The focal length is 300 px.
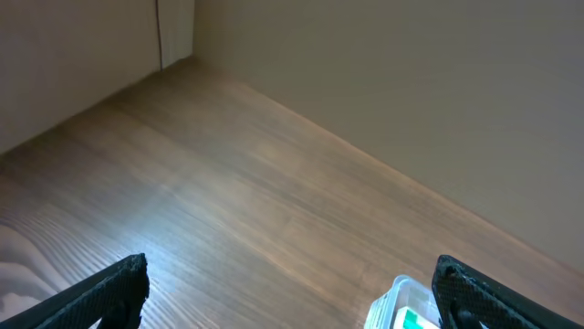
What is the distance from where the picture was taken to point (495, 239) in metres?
0.673

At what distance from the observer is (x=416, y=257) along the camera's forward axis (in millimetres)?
586

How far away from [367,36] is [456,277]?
0.587 metres

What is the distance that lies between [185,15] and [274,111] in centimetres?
32.5

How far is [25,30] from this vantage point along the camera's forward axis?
44.3 cm

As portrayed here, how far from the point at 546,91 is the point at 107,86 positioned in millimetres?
841

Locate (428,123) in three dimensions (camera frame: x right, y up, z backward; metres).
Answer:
(0.291, 0.088, -0.632)

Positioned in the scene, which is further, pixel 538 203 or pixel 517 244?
pixel 517 244

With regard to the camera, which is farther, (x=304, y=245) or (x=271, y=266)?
(x=304, y=245)

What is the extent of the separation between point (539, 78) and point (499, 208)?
0.309m

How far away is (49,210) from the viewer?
1.505 feet

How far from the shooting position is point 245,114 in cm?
71.8

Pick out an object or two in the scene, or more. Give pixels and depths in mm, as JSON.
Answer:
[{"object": "beige wall", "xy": [411, 91], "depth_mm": 610}, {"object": "container", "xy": [394, 306], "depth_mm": 422}]

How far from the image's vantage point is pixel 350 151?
0.736 m

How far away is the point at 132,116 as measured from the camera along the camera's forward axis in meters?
0.623

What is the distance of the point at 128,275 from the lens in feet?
0.277

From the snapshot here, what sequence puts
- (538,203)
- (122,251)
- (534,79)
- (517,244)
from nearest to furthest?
(122,251)
(534,79)
(538,203)
(517,244)

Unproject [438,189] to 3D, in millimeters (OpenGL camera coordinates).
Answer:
(356, -60, -719)
